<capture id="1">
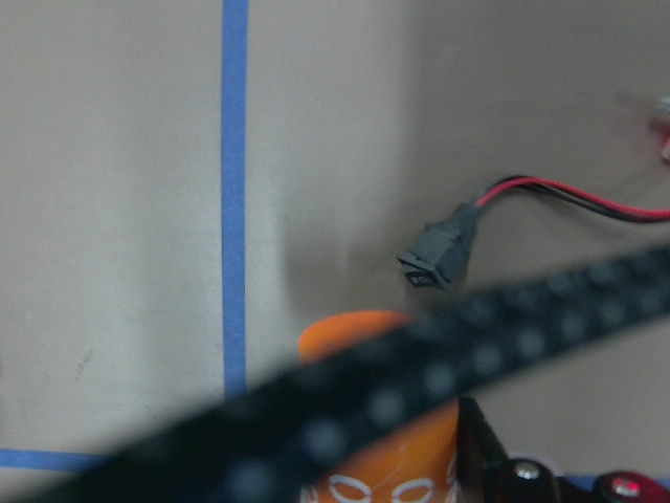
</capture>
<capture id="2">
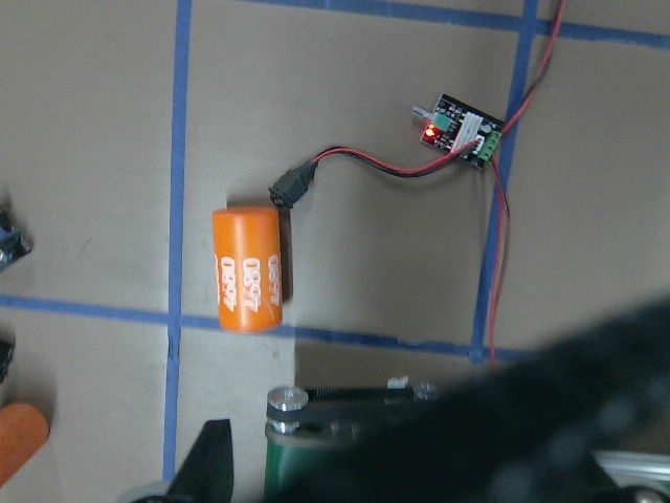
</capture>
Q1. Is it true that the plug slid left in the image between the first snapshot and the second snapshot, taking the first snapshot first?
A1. yes

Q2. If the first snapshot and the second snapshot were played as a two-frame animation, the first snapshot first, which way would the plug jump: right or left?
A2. left

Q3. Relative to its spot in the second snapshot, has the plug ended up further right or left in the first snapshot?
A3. right

